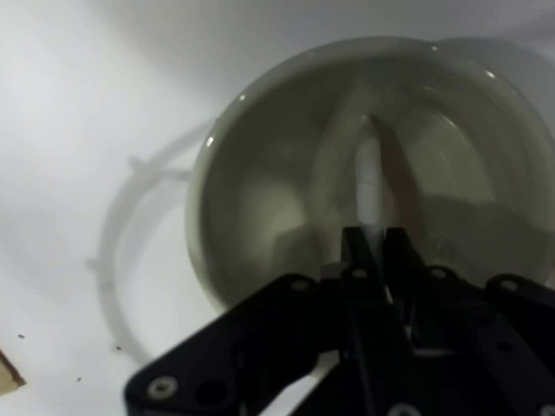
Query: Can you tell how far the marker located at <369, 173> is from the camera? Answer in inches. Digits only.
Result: 6.8
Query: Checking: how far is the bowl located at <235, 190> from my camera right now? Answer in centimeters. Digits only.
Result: 17.8
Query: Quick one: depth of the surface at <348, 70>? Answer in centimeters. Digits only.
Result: 15.4
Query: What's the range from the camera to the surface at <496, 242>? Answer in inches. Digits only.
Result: 7.1
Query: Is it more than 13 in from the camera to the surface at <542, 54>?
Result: no
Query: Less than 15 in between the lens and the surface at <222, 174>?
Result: yes
